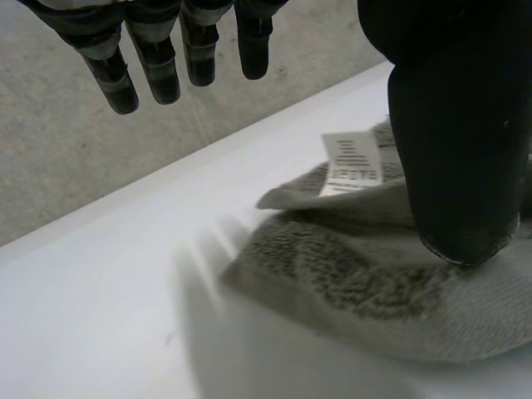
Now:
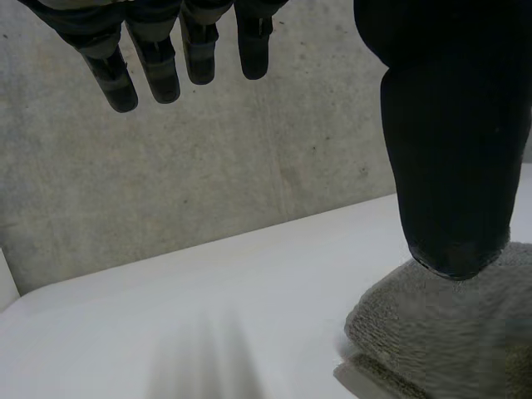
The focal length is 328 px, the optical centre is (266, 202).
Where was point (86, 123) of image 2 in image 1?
out of view
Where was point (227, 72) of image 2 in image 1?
out of view
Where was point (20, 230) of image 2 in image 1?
out of view
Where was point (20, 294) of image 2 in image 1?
out of view
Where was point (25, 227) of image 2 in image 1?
out of view
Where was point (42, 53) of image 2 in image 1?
out of view
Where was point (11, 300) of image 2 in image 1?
out of view
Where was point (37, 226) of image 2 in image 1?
out of view
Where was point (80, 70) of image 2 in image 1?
out of view
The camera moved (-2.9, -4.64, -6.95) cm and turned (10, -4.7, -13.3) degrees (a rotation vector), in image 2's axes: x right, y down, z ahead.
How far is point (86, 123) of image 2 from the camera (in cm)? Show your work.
In image 1: out of view, so can't triangulate
Estimated depth ≈ 63.4 cm
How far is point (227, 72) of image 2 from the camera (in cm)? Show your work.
In image 1: out of view, so can't triangulate
Estimated depth ≈ 68.1 cm
